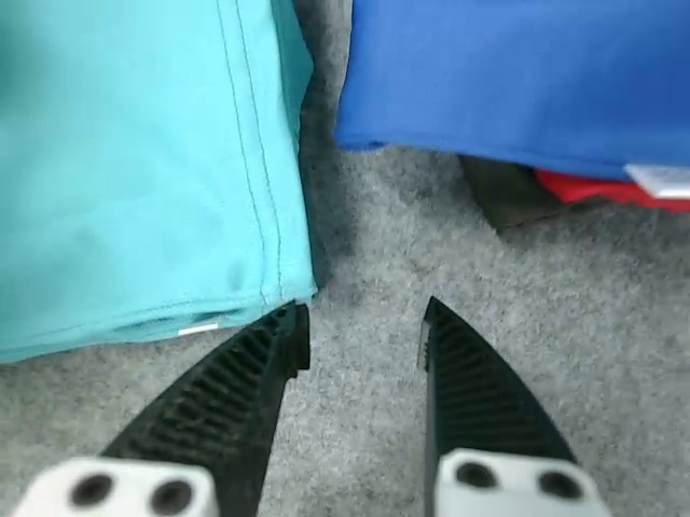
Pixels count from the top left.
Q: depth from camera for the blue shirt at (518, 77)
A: About 13.0 cm.
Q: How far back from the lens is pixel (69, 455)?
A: About 20.6 cm.
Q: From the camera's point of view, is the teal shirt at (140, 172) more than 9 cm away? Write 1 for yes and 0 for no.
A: 1
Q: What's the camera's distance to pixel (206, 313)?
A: About 18.8 cm.
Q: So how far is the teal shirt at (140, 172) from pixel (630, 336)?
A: About 20.1 cm.
